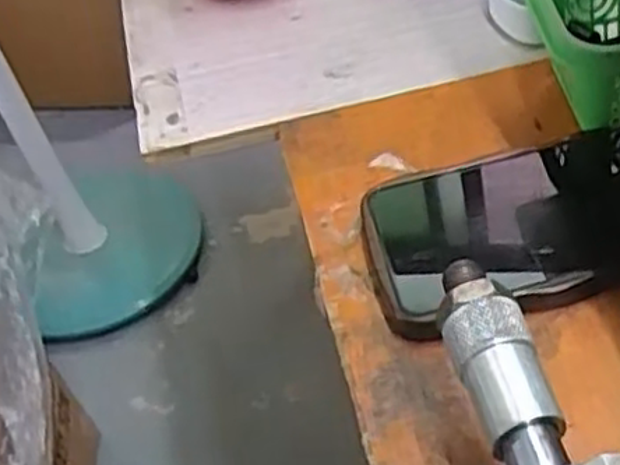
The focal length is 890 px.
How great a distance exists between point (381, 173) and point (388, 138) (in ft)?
0.09

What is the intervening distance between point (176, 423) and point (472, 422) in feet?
3.14

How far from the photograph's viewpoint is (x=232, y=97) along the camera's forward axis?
45.9cm

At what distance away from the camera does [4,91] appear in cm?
122.0

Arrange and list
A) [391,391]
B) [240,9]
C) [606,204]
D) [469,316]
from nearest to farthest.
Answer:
[469,316] < [391,391] < [606,204] < [240,9]

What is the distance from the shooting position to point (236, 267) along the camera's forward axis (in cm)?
135.0

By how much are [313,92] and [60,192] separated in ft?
3.14

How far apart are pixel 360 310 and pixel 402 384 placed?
0.04 meters

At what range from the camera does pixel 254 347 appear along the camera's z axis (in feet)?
4.14

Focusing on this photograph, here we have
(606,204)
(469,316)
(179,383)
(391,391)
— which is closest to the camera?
(469,316)

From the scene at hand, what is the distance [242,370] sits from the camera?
123.9 cm

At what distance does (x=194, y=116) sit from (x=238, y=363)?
2.736 ft

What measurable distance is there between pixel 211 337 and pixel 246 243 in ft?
0.51

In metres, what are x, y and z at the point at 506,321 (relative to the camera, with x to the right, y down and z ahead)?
(0.054, 0.025, 0.242)

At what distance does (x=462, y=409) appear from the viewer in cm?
30.7

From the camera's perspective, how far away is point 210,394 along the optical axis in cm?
123.3

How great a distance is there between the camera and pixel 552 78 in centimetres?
42.1

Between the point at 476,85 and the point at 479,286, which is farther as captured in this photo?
the point at 476,85

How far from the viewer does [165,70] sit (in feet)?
1.58

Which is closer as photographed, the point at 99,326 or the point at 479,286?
the point at 479,286

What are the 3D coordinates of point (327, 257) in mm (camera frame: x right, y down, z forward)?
(8, 10, 371)

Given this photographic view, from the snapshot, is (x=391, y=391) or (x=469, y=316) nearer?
(x=469, y=316)

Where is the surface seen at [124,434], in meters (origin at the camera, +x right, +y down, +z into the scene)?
(-0.234, 0.263, 1.218)
